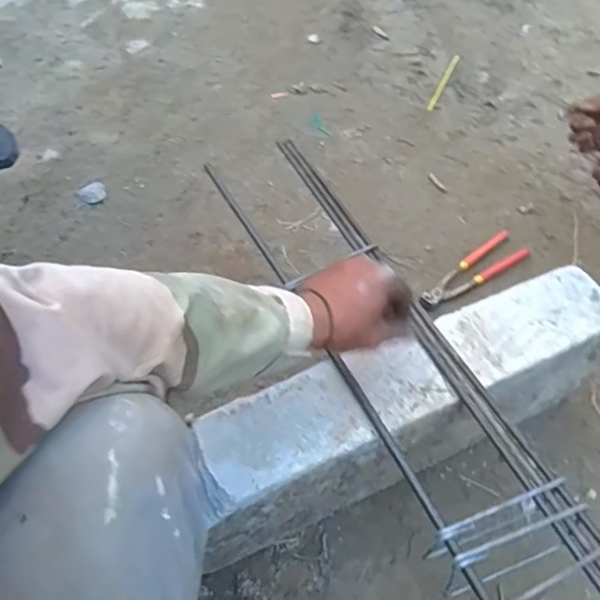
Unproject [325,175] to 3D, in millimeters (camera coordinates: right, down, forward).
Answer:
(50, -241, 1084)

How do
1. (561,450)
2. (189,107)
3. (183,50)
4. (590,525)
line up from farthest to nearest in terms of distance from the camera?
(183,50) → (189,107) → (561,450) → (590,525)

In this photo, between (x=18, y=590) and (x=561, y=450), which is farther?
(x=561, y=450)

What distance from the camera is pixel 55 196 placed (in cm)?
101.8

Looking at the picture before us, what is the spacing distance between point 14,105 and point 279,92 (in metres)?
0.55

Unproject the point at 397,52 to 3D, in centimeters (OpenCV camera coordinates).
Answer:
(23.7, -59.9, 136.1)

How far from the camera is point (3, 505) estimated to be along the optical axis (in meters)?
0.31

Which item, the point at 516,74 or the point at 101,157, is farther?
the point at 516,74

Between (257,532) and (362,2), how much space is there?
54.91 inches

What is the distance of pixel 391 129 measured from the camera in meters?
1.16

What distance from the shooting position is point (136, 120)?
115.0 centimetres

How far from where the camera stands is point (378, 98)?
48.09 inches

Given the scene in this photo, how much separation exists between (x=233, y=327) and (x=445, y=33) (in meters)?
1.29

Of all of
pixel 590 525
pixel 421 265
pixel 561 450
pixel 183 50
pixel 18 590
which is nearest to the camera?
pixel 18 590

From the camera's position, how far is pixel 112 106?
1.23 m

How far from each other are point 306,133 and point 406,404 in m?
0.71

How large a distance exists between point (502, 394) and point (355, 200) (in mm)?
497

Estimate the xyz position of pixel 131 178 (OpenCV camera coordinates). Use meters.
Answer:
(-0.313, -0.225, 1.044)

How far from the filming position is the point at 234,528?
581 millimetres

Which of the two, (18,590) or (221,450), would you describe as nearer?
(18,590)

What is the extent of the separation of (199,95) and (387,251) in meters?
0.58

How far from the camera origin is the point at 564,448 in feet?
2.51

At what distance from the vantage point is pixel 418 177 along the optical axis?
1.08m
